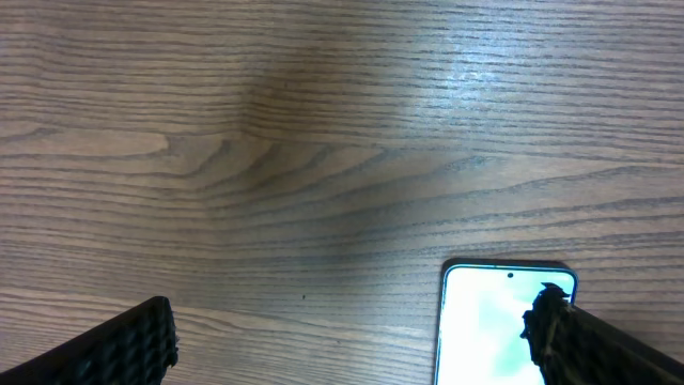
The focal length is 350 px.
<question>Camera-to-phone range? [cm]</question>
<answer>21.2 cm</answer>
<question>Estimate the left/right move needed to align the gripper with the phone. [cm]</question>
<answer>9.1 cm to the right</answer>
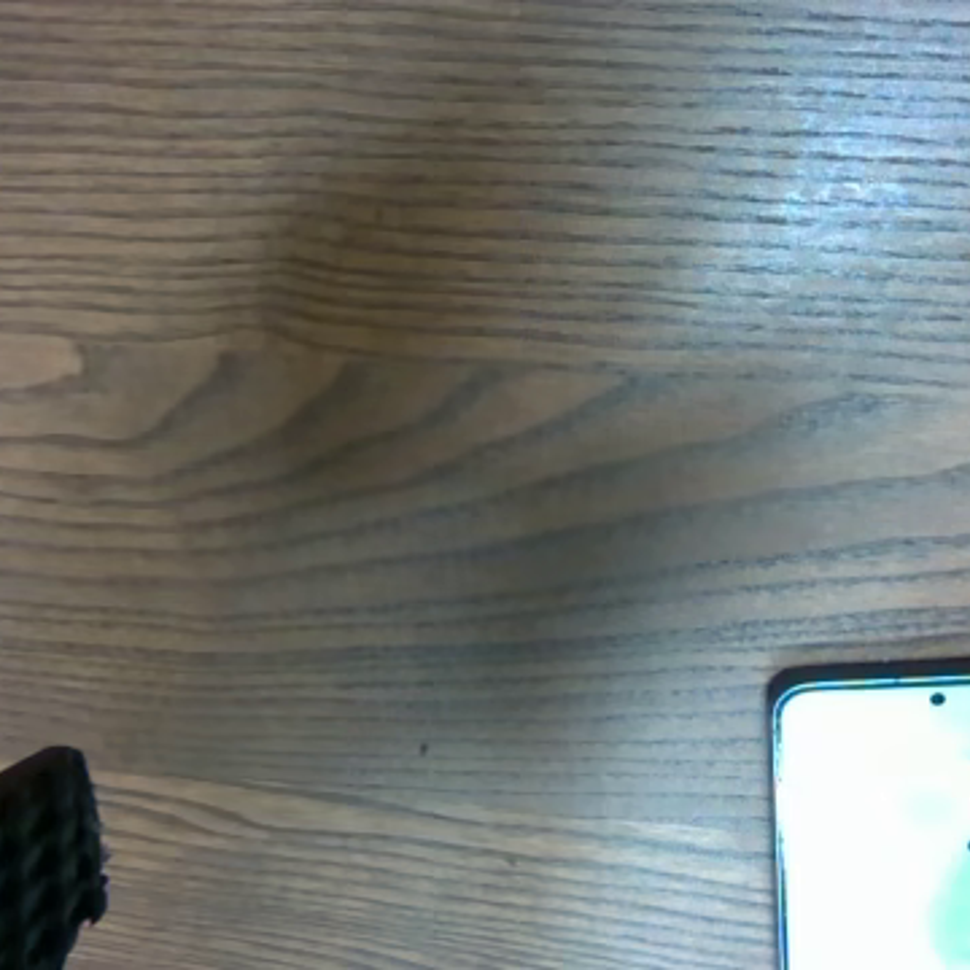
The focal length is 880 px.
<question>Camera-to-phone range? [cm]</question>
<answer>21.2 cm</answer>
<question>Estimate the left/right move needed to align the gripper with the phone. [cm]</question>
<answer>9.1 cm to the right</answer>
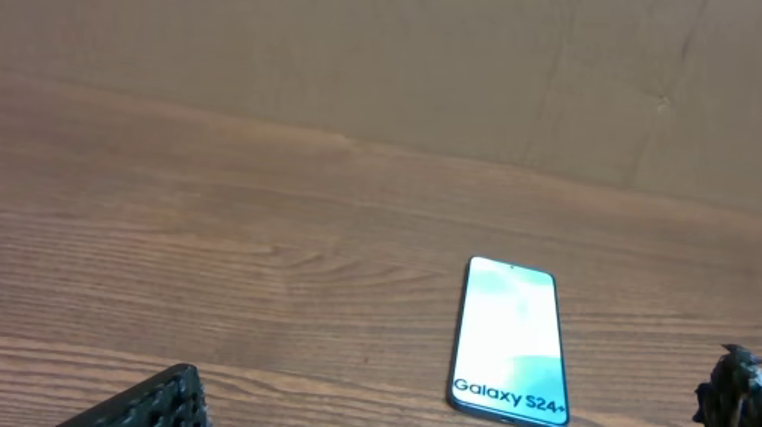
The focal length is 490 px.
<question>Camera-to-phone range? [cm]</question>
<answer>30.5 cm</answer>
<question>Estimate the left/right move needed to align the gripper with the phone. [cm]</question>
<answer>4.0 cm to the right</answer>
